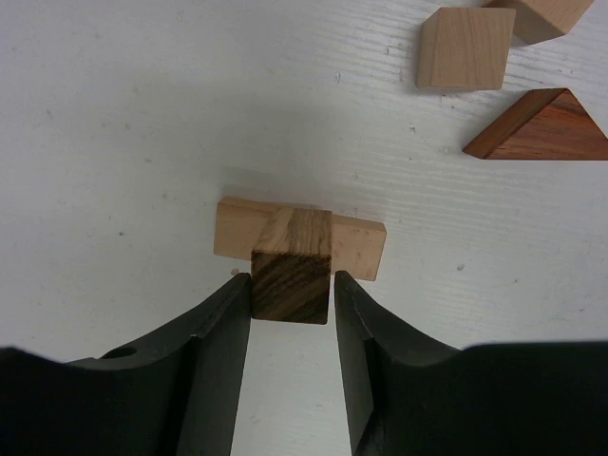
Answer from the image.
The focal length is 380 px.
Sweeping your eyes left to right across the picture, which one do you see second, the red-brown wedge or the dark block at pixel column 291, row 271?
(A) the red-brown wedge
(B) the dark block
(A) the red-brown wedge
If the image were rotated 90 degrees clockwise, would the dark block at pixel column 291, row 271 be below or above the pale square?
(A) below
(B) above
(B) above
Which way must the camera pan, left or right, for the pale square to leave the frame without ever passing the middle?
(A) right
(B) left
(B) left
